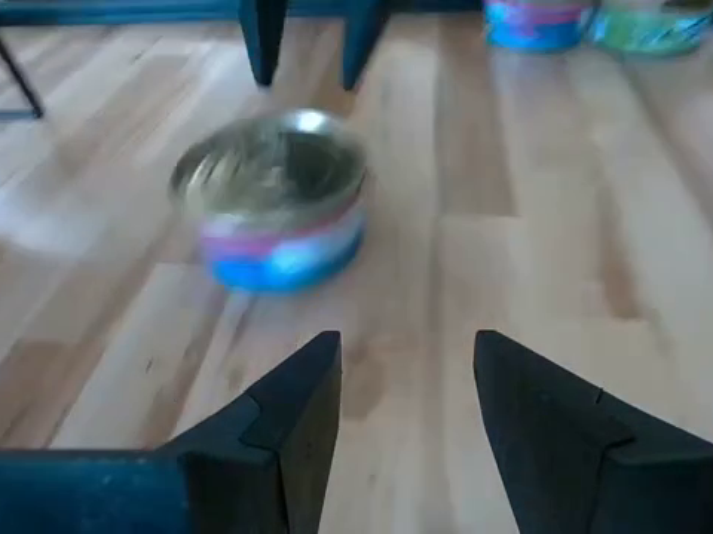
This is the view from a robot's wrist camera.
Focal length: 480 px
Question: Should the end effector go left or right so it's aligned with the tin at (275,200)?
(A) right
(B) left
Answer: (B) left

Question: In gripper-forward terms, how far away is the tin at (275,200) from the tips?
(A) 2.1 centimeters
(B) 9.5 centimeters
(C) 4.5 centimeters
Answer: (B) 9.5 centimeters

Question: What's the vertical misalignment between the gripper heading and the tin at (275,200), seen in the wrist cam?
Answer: Up 1.6 centimeters

